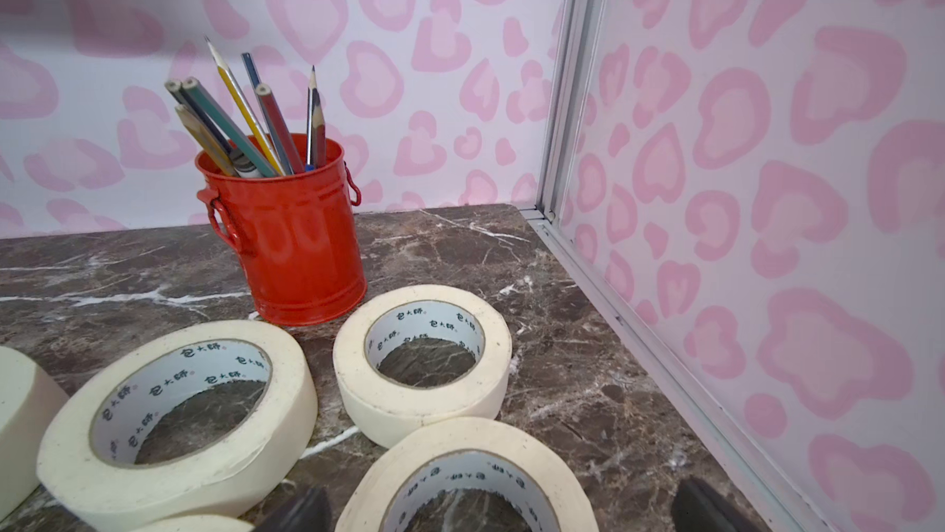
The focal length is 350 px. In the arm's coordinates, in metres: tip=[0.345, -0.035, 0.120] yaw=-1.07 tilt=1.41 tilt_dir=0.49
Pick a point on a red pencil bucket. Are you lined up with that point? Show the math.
Red pencil bucket: pixel (288, 243)
Going straight down, the gripper lands: below the image
Offset right in the image ≈ -0.145 m
Offset up in the image ≈ 0.177 m
Image right, in the arm's axes = (cos(yaw), sin(yaw)) = (cos(-1.07), sin(-1.07)) = (0.480, -0.877)
Image up, in the arm's axes = (-sin(yaw), cos(yaw)) = (0.877, 0.480)
Move = offset right × image right + offset up × image up = -0.145 × (0.480, -0.877) + 0.177 × (0.877, 0.480) = (0.086, 0.212) m
Goal = tip + move = (0.345, -0.035) + (0.086, 0.212) = (0.431, 0.177) m
Distance to move = √(0.086² + 0.212²) = 0.229 m
Lined up (within 0.02 m)? 0.229 ≥ 0.02, so no
